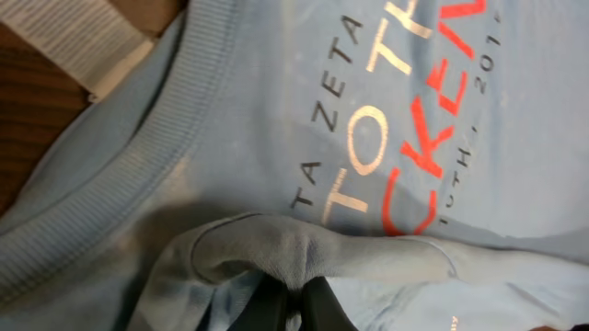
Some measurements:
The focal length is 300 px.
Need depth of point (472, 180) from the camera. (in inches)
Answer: around 9.3 in
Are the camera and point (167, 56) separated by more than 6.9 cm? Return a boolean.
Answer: true
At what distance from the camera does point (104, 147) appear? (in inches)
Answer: around 4.1 in
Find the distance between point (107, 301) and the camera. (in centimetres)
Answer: around 11.1 cm
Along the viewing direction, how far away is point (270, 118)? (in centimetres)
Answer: around 13.6 cm
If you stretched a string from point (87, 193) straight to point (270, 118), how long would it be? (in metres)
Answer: around 0.075 m
